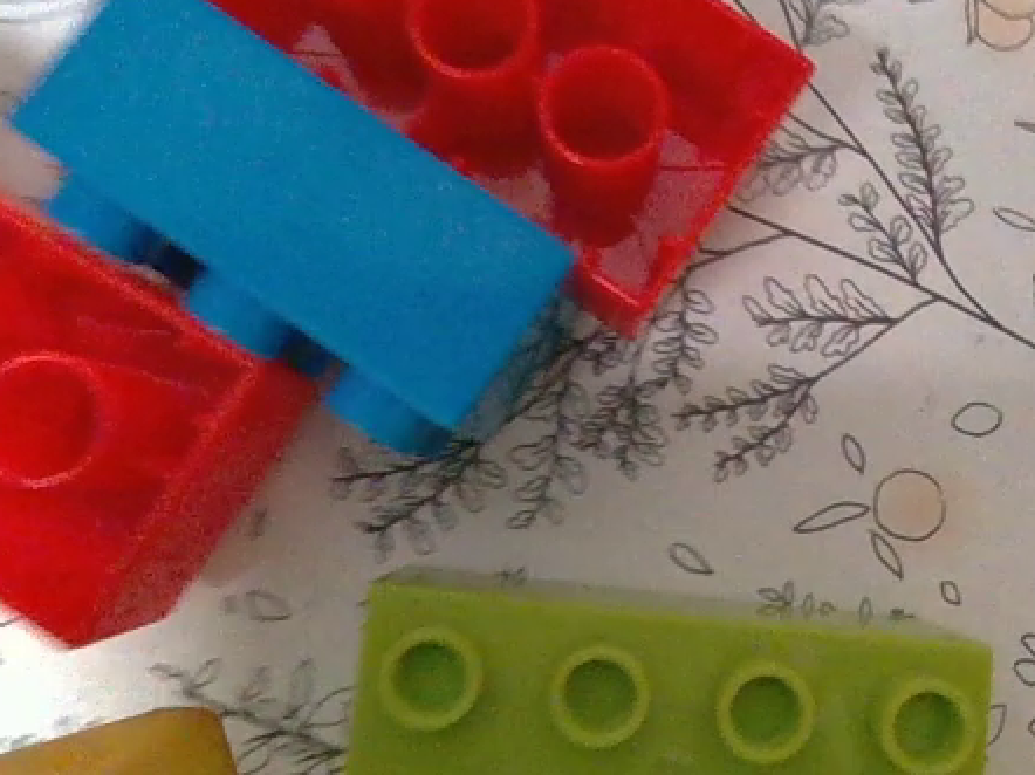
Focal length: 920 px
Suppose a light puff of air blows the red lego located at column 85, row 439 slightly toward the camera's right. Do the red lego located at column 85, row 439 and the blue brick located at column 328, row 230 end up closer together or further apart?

closer together

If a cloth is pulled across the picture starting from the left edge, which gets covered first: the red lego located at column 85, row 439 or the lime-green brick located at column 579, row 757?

the red lego

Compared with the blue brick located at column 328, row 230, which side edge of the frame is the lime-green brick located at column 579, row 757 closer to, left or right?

right

